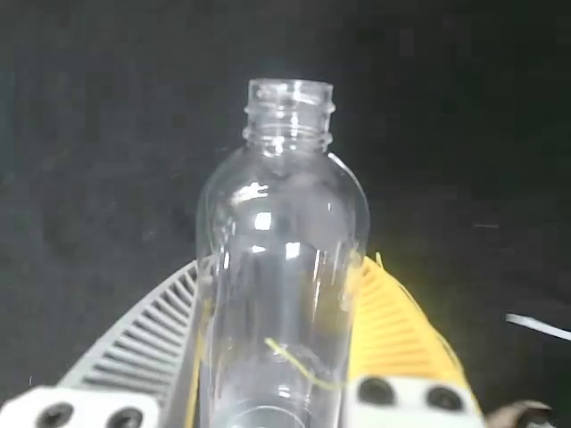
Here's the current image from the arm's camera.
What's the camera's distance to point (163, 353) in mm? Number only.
92
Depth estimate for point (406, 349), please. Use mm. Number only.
92
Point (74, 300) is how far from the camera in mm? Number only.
181
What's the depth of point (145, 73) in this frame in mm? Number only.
146
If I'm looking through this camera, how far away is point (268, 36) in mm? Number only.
141
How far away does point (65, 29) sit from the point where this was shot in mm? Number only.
142
